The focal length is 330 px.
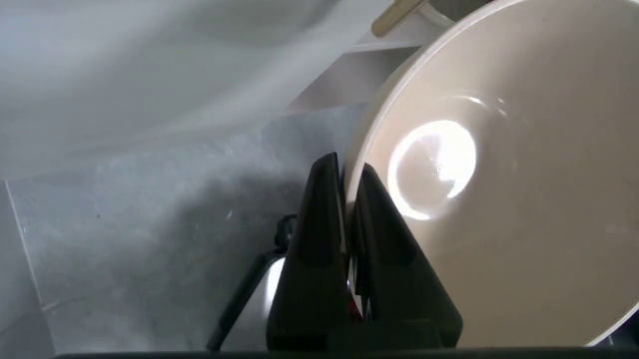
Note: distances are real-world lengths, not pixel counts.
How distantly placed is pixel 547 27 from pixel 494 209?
0.290 ft

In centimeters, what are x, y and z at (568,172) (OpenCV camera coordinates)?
(12.3, -0.6, 15.7)

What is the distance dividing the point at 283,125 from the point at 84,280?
496mm

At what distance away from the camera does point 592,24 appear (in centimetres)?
11.9

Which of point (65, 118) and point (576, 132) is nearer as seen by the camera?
point (576, 132)

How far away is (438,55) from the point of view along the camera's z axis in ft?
0.405

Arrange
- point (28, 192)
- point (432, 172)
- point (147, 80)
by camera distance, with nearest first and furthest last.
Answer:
point (432, 172)
point (147, 80)
point (28, 192)

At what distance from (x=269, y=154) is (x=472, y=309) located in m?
0.622

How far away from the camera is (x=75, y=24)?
0.143 metres

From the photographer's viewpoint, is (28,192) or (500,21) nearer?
(500,21)

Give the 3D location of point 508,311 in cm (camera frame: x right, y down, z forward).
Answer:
(9.0, 6.0, 15.2)

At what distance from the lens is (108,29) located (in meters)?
0.154

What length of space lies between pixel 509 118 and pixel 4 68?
255 millimetres

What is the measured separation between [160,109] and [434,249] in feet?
0.857

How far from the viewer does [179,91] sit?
0.862 ft

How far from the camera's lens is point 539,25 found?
0.122 metres

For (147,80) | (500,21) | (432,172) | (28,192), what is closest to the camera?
(500,21)

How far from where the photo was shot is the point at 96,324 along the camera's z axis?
58.9 cm

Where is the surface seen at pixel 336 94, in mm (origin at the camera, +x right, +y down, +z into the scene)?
(39, -190, 682)

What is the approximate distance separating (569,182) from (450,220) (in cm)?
5.9

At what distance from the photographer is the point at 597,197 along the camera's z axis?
0.151 meters

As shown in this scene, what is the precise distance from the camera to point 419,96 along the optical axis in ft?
0.459

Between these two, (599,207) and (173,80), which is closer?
(599,207)
